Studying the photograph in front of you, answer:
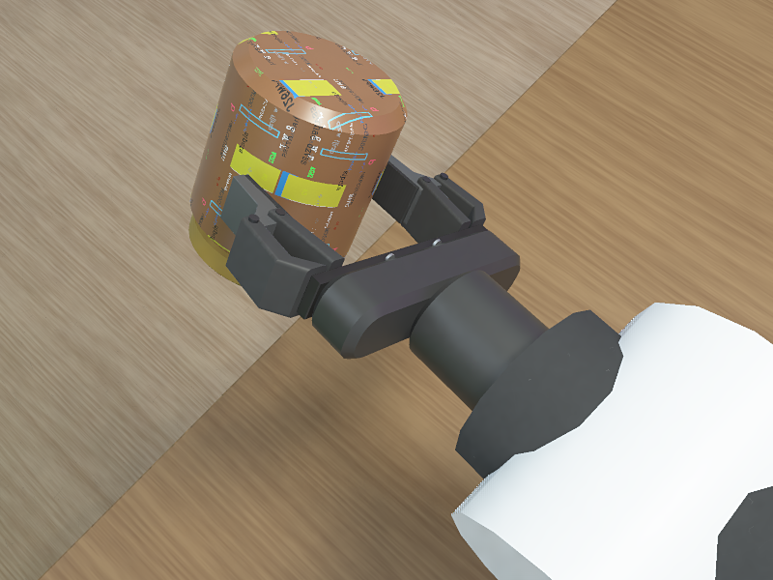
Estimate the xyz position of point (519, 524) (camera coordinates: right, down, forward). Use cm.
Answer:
(4.6, 8.2, 30.8)

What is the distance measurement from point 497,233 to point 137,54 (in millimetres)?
1277

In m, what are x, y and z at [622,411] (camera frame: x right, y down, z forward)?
(0.086, 0.044, 0.322)

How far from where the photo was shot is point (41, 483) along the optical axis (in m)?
1.371

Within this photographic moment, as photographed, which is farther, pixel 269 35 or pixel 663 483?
pixel 269 35

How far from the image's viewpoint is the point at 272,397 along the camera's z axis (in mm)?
630

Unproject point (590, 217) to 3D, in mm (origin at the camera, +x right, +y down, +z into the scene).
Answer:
(156, -56, 673)

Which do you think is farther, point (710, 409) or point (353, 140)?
point (353, 140)

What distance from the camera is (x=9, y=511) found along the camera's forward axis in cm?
135.6

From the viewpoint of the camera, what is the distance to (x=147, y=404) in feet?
4.642

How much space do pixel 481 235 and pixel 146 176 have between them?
1.284 metres

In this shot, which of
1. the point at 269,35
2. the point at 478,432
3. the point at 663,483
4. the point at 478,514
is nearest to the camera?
the point at 663,483

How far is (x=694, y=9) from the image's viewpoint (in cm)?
75.3

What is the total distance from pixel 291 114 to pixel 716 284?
0.389 m

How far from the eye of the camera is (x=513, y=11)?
170.9cm

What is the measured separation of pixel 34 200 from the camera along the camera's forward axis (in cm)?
160.2

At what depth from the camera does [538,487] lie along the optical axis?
1.032 feet

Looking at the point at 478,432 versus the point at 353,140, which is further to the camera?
the point at 353,140

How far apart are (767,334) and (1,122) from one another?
150.7 centimetres

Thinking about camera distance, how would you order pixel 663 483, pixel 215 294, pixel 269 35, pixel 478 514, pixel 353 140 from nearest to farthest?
1. pixel 663 483
2. pixel 478 514
3. pixel 353 140
4. pixel 269 35
5. pixel 215 294

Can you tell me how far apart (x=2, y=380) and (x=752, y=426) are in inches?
54.26

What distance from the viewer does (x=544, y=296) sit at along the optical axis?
2.125 feet

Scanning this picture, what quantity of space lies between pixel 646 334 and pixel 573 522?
0.087m
